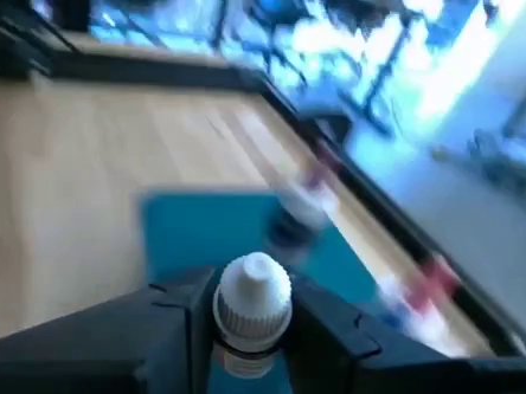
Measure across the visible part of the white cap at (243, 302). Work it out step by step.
True size ≈ 1.7 cm
Opposite edges: (212, 302), (292, 302)
Apparent size = 292 - 212 = 80 px
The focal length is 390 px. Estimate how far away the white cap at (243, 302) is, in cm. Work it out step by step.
Distance = focal length · true size / apparent size = 390 · 1.7 / 80 = 8.3 cm
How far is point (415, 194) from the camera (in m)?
2.17
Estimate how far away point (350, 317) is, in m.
0.07
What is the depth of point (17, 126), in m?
0.39
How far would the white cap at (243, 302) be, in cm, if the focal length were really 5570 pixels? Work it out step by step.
Distance = focal length · true size / apparent size = 5570 · 1.7 / 80 = 118.4 cm
